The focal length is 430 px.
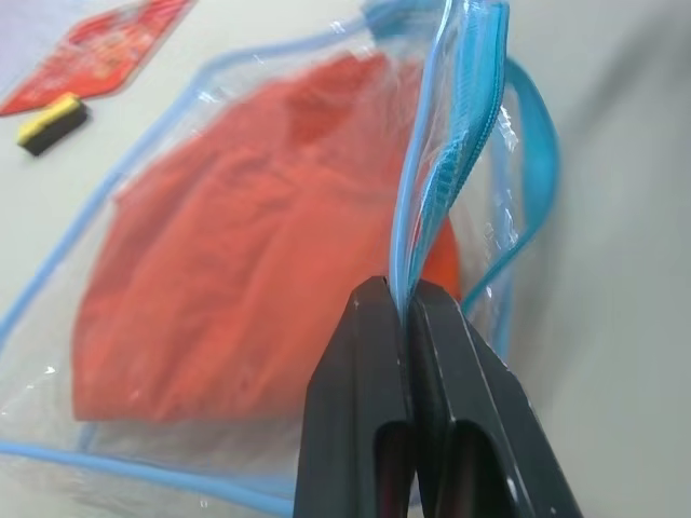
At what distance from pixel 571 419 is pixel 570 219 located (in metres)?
0.071

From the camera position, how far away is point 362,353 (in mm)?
65

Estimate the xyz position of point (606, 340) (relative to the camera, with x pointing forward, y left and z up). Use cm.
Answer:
(12.8, -7.9, -2.4)

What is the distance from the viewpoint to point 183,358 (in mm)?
146

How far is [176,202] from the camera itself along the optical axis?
18.7 centimetres

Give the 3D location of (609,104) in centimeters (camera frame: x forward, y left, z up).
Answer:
(17.7, -11.1, 6.6)

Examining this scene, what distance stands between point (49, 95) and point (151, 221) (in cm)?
44.0

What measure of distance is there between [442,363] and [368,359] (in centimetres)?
1.1

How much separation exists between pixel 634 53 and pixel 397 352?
20.4 centimetres

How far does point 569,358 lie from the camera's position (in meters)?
0.129

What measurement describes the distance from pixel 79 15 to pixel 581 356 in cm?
75.7

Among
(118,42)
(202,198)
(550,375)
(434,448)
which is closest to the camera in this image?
(434,448)

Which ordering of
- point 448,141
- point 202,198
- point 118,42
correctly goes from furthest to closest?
point 118,42 > point 202,198 > point 448,141

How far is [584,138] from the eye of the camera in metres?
0.171

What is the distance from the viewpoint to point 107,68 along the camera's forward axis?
479 mm

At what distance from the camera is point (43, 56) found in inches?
22.47

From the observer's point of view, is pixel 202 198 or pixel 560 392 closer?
pixel 560 392

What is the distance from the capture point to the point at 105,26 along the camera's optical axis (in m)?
0.557

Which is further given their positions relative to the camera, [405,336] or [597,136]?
[597,136]

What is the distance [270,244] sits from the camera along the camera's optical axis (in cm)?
15.8

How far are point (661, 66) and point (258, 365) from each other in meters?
0.204

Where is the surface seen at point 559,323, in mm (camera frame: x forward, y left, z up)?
(136, -69, -20)

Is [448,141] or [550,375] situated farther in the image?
[550,375]
